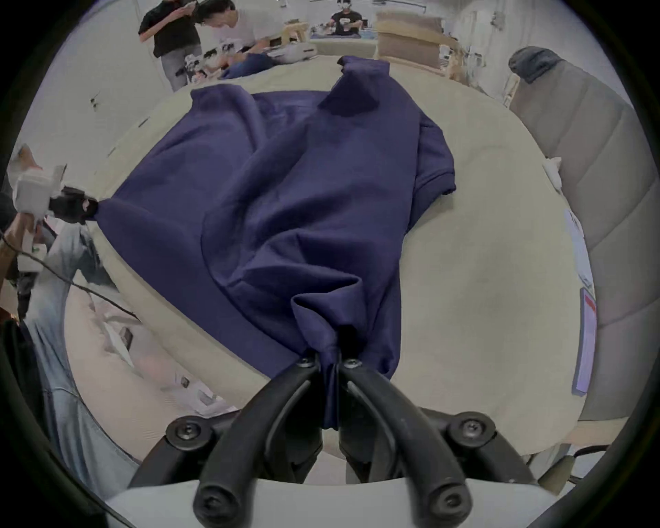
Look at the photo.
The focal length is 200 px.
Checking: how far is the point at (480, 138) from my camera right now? 9.5 inches
